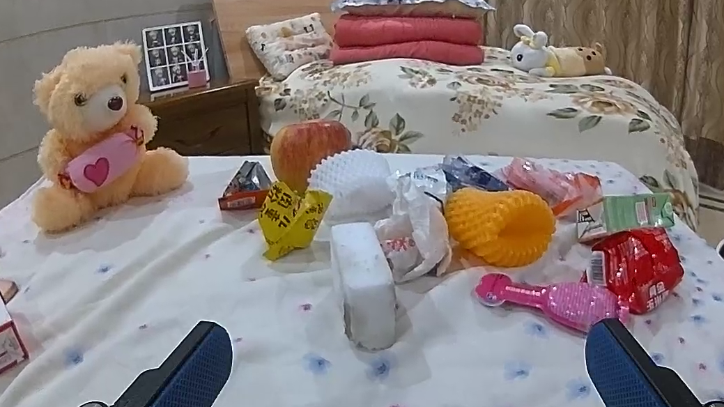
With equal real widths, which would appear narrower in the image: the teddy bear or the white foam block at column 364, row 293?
The teddy bear
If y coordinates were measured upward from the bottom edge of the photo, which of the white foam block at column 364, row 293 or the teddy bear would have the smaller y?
The white foam block
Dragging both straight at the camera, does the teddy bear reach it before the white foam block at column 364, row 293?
No
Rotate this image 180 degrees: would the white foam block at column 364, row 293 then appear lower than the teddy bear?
No
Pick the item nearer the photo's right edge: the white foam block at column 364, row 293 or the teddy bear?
The white foam block
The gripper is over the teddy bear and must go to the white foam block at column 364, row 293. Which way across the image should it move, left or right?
Right
